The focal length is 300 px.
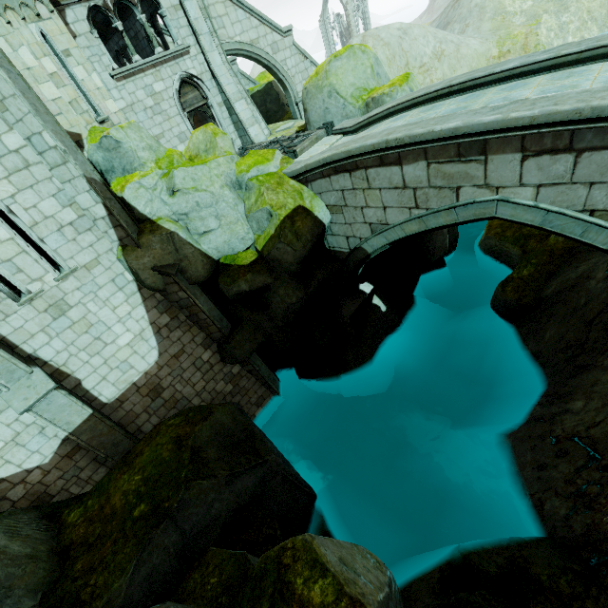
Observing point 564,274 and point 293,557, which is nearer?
point 293,557

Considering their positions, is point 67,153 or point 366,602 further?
point 67,153

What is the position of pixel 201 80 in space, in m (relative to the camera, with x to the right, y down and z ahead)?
(-4.28, -9.37, 12.73)

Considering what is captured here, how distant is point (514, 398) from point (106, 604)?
40.2 feet

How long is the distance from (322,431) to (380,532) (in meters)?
4.33

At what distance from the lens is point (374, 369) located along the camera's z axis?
41.4ft

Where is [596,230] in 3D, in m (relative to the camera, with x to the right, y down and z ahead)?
(4.89, -1.23, 5.09)

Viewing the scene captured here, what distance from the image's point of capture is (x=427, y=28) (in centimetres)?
3675

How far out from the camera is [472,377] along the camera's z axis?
12.7 meters

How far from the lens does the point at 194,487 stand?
690 cm

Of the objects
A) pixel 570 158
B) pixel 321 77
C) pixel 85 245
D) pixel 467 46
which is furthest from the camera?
pixel 467 46

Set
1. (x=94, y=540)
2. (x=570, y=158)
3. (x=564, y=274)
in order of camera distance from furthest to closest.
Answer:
(x=564, y=274) > (x=94, y=540) > (x=570, y=158)

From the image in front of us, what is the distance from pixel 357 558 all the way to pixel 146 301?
8.15 meters

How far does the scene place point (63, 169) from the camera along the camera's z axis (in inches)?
275

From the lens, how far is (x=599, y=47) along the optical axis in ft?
18.7

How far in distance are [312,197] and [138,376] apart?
293 inches

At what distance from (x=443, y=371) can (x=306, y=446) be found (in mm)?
6795

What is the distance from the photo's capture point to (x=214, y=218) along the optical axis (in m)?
8.90

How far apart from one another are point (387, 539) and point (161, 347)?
30.9 ft

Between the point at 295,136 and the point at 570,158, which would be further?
the point at 295,136

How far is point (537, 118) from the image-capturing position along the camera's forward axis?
14.7ft

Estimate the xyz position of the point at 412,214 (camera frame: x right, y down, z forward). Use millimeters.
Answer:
(2551, -2105, 7129)

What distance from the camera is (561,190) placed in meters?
5.03
